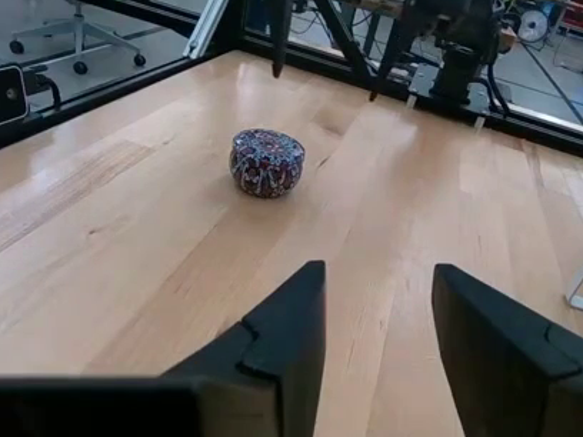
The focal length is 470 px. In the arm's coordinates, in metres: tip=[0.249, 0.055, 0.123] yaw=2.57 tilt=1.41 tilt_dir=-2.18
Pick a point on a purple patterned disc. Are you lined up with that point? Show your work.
Purple patterned disc: pixel (267, 154)
Where the gripper would land, going straight down: below the picture
Error right in the picture ~ -0.048 m
Error up in the picture ~ 0.257 m
Picture right, in the arm's axes = (cos(yaw), sin(yaw)) = (cos(2.57), sin(2.57)) = (-0.841, 0.541)
Picture up, in the arm's axes = (-sin(yaw), cos(yaw)) = (-0.541, -0.841)
Move = error right * picture right + error up * picture up = -0.048 * (-0.841, 0.541) + 0.257 * (-0.541, -0.841) = (-0.099, -0.242) m
New position = tip + move = (0.249, 0.055) + (-0.099, -0.242) = (0.150, -0.187) m
Distance to move = sqrt((-0.099)**2 + (-0.242)**2) = 0.261 m
Lined up (within 0.02 m)? 0.261 >= 0.02, so no
